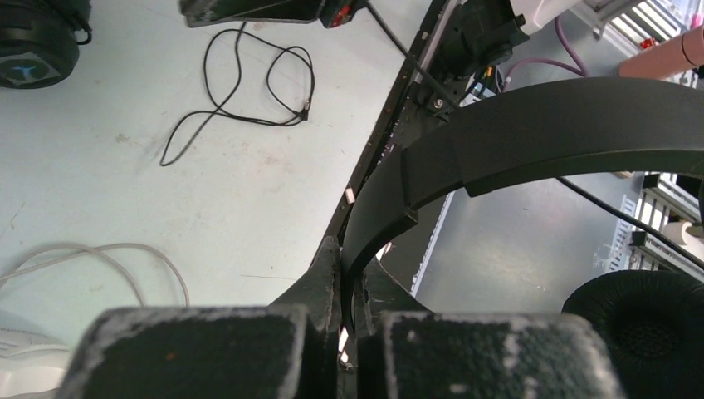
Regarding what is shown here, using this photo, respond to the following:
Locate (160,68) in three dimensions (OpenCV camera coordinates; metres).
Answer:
(-0.239, -0.162, 0.436)

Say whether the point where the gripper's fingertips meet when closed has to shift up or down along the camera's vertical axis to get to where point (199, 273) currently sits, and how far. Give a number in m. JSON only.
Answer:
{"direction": "down", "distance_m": 0.070}

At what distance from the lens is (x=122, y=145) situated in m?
0.413

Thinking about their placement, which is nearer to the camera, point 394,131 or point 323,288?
point 323,288

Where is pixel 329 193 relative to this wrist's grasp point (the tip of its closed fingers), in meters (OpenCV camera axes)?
(-0.032, -0.027, 0.339)

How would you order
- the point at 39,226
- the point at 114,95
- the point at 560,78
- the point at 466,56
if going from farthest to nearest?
the point at 560,78 → the point at 466,56 → the point at 114,95 → the point at 39,226

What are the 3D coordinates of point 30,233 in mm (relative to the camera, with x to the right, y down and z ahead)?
(-344, 35, 375)

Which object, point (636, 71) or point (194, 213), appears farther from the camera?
point (636, 71)

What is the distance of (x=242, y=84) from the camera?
1.531 feet

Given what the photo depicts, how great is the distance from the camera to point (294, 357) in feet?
0.106

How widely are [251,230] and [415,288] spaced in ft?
0.785

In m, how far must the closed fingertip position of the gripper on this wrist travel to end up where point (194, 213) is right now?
0.339

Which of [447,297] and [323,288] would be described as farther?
[447,297]

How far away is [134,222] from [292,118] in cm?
23.0

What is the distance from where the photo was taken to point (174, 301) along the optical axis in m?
0.412

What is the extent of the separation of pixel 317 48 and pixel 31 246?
0.414 m

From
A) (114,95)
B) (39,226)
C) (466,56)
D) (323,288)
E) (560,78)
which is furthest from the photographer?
(560,78)

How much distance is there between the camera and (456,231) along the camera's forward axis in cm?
54.5

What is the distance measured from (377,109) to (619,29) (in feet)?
1.952

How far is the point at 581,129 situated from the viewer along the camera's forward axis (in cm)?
7.0

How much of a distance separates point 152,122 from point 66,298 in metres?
0.214

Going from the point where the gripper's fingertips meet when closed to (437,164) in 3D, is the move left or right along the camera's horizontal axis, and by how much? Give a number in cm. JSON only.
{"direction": "right", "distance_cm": 2.2}

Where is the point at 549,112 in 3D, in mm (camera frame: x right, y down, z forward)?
(41, -18, 75)

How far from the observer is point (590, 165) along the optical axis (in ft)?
0.224

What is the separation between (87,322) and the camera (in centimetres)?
38.2

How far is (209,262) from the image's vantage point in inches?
16.86

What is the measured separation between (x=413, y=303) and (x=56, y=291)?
0.450 meters
